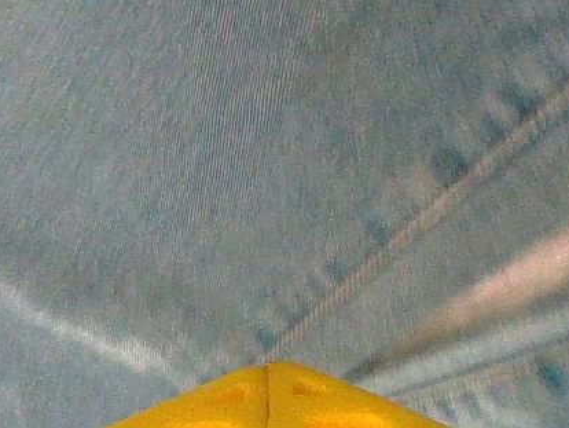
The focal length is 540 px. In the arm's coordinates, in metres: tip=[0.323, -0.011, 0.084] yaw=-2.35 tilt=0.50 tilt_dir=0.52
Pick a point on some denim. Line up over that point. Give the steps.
Denim: at (212, 117)
Spot straight below the gripper: (379, 243)
Gap right in the picture ≈ -0.054 m
Gap up in the picture ≈ 0.033 m
Picture right, in the arm's axes = (cos(yaw), sin(yaw)) = (cos(-2.35), sin(-2.35)) = (-0.703, -0.711)
Picture up, in the arm's axes = (-sin(yaw), cos(yaw)) = (0.711, -0.703)
Move = gap right × picture right + gap up × picture up = -0.054 × (-0.703, -0.711) + 0.033 × (0.711, -0.703) = (0.061, 0.015) m
Goal = tip + move = (0.323, -0.011) + (0.061, 0.015) = (0.384, 0.004) m
Distance to move = √(0.061² + 0.015²) = 0.063 m
Lined up before moving (within 0.02 m)? 0.063 ≥ 0.02, so no
